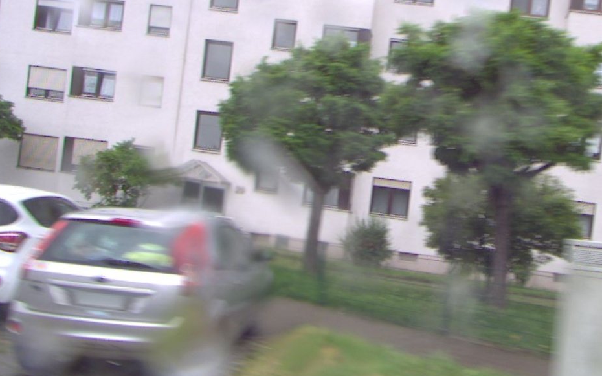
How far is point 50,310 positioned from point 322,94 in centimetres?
861

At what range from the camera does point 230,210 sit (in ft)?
86.7

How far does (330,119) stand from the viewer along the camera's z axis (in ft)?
42.3

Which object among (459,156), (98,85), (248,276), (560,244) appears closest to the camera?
(248,276)

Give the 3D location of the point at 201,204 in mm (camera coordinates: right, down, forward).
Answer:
(-3855, 664, 26743)

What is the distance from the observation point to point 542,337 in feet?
29.7

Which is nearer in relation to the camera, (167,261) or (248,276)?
(167,261)

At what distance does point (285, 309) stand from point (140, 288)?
5365 millimetres

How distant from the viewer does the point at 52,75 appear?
97.2ft

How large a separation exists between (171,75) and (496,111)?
20.0 metres

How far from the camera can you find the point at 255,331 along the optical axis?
806 centimetres

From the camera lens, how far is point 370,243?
23.2 m

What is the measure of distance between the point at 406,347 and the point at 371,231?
15174 millimetres

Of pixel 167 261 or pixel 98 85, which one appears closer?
pixel 167 261

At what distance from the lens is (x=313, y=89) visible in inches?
512

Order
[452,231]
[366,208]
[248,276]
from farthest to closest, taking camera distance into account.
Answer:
[366,208], [452,231], [248,276]

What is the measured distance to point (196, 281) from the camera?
5.55 meters

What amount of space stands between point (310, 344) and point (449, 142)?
3807 mm

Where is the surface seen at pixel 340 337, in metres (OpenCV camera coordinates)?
(0.47, 1.74, 7.70)

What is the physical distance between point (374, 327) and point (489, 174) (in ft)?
9.19

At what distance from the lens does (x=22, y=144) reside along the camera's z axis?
2965 centimetres

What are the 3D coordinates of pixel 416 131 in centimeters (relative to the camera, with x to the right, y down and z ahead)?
(207, -99, 1138)

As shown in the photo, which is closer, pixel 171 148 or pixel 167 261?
pixel 167 261
